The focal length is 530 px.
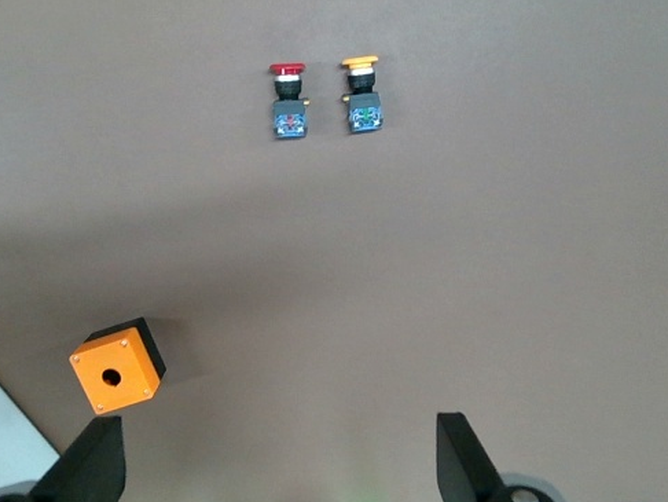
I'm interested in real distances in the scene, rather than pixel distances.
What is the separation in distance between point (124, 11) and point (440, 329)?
51.4 cm

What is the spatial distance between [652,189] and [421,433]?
1.351ft

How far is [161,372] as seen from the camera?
648 millimetres

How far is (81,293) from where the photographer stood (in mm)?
632

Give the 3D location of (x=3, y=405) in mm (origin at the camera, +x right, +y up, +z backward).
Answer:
(-406, -189, -640)

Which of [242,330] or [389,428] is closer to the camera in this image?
[242,330]

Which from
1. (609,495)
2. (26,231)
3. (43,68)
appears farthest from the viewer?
(609,495)

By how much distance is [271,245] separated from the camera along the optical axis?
62.8 centimetres

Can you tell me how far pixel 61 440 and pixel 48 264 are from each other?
23.8 cm

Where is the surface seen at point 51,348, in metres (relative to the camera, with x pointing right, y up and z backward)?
(-0.351, -0.121, -0.649)

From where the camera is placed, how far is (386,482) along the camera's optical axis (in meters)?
0.72

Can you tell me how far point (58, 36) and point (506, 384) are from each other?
67.0 cm

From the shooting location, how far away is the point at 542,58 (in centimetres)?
58.5

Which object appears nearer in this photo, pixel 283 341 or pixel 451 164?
pixel 451 164

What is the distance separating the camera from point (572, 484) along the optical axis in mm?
737

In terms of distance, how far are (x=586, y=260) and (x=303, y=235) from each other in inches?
13.51

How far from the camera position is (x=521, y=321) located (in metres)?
0.67

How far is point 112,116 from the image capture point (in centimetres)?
57.9

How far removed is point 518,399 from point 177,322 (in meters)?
0.44

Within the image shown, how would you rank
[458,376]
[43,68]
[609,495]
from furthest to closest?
1. [609,495]
2. [458,376]
3. [43,68]

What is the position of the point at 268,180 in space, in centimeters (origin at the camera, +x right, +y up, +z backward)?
(-7.5, 8.1, -60.7)

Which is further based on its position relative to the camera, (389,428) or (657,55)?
(389,428)

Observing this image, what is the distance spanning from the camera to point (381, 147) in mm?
603
